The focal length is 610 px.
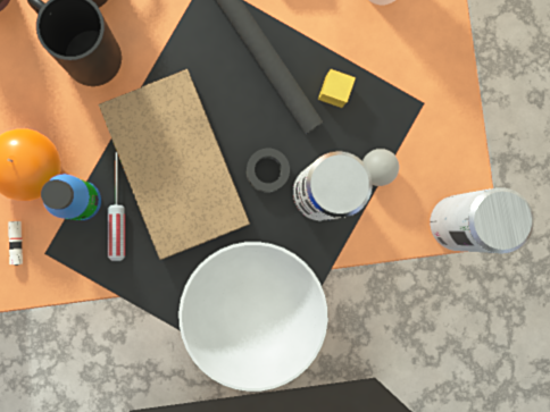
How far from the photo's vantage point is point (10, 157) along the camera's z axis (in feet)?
2.078

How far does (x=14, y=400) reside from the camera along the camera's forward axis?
1.494 m

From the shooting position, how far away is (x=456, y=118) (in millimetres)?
753

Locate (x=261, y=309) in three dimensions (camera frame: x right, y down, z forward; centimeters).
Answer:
(-1.6, 12.2, 71.8)

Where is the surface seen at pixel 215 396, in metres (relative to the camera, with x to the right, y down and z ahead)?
(-0.151, 0.485, 1.537)

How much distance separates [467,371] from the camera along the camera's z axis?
5.234ft

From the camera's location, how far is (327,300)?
1574mm

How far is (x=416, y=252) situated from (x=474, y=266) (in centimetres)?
94.0

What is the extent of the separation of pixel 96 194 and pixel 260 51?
0.823 feet

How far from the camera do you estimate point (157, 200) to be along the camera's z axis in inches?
27.38

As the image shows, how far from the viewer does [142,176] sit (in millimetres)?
695

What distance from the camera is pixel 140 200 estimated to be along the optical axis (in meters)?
0.694

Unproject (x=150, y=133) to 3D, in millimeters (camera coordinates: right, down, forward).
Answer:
(-143, -84, 699)

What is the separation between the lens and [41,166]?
0.645 meters
